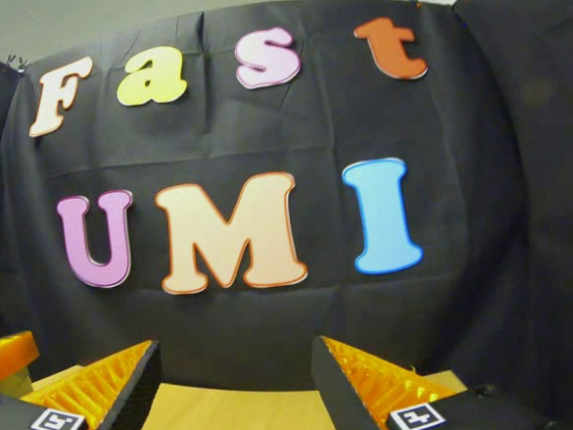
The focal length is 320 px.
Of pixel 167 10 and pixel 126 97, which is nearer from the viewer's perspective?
pixel 126 97

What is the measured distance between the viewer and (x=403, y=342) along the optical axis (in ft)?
2.139

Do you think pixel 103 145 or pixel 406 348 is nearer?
pixel 406 348

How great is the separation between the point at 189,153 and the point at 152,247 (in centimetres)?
28.6

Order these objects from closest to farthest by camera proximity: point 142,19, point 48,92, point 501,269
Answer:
point 501,269 < point 48,92 < point 142,19

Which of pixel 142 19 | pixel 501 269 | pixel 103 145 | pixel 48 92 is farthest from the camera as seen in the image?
pixel 142 19

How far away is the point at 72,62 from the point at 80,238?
2.971 ft

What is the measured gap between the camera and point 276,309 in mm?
678

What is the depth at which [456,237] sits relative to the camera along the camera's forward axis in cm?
65.5

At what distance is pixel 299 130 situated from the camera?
2.533 feet

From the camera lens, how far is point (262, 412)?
57.8 centimetres

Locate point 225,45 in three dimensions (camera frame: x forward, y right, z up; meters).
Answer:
(0.896, -0.168, 0.620)

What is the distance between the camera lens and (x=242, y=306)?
0.685m

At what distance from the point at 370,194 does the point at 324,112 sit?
26.3 cm

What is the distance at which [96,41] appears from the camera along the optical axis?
1012 mm

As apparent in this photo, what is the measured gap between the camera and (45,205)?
776 mm

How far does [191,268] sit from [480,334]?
736 mm

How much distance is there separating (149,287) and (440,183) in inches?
29.01

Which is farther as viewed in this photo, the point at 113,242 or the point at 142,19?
the point at 142,19

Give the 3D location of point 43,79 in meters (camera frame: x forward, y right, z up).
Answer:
(0.973, -0.995, 0.684)

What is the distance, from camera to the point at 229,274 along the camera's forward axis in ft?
2.276

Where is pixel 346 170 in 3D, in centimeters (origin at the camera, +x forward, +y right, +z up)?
(72.1, 13.8, 11.4)

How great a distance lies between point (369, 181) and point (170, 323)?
594 mm
